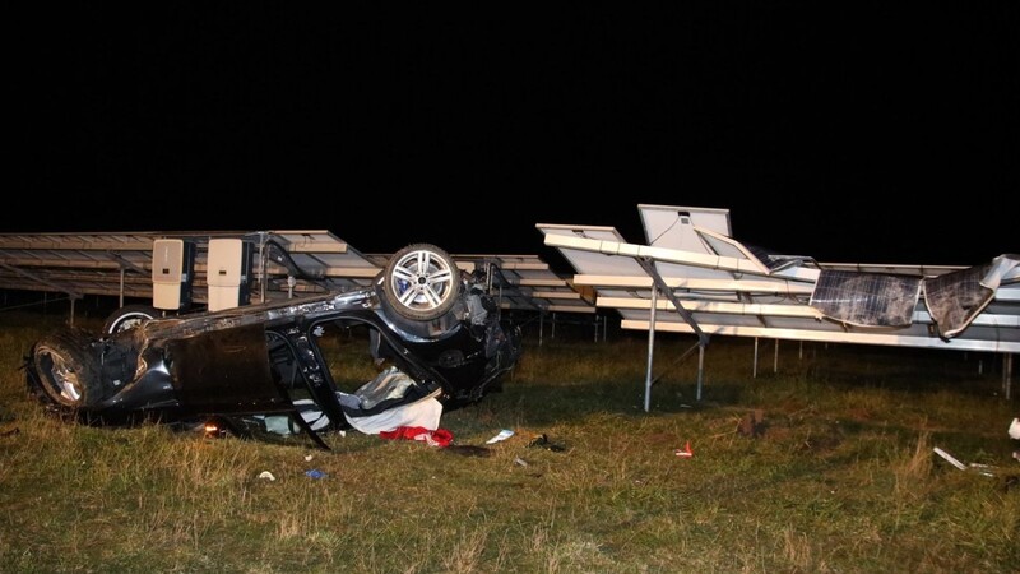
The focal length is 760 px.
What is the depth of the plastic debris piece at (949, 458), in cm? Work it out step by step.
Endpoints: (933, 447), (965, 470)
Physical size: about 39.7 cm
Size in pixels = sqrt((965 - 933)^2 + (470 - 447)^2) = 39 px
Distance = focal length * physical size / size in pixels = 760 * 39.7 / 39 = 773.6 cm
